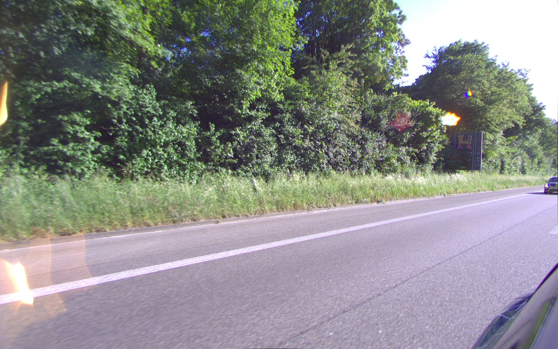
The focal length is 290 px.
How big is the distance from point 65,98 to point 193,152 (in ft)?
14.4

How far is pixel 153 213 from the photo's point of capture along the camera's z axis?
765cm

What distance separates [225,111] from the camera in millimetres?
14320

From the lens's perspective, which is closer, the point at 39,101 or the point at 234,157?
the point at 39,101

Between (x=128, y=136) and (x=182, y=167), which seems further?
(x=182, y=167)

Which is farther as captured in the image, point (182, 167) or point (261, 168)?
point (261, 168)

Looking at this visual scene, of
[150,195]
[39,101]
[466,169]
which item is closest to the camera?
[150,195]

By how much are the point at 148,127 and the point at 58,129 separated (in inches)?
107

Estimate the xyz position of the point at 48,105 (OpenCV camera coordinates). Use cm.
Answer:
(-713, -200, 907)

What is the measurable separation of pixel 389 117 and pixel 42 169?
2048 centimetres

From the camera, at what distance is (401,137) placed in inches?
903

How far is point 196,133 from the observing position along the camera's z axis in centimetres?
1169

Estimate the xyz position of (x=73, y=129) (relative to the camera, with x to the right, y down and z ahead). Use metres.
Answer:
(-6.49, -1.29, 9.31)

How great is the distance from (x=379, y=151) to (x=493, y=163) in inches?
1285

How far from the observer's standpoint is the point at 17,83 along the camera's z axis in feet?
29.2

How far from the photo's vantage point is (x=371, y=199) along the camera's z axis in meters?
14.0

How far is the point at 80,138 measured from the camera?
970 centimetres

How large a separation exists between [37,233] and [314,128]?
13.1 m

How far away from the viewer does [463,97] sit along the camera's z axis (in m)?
32.9

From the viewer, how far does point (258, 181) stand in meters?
12.9

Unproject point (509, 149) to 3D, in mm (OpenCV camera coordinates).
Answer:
(40771, -3690, 50152)

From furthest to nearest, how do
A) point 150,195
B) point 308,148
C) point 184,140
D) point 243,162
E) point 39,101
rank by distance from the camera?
1. point 308,148
2. point 243,162
3. point 184,140
4. point 39,101
5. point 150,195

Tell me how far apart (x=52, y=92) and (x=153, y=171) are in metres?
3.95
